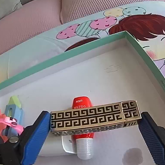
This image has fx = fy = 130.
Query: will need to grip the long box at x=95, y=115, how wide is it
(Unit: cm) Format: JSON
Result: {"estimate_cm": 2.3}
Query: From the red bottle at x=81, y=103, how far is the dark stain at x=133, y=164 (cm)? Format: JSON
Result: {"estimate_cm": 9.5}
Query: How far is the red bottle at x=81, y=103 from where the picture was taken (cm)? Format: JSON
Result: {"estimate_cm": 15.8}
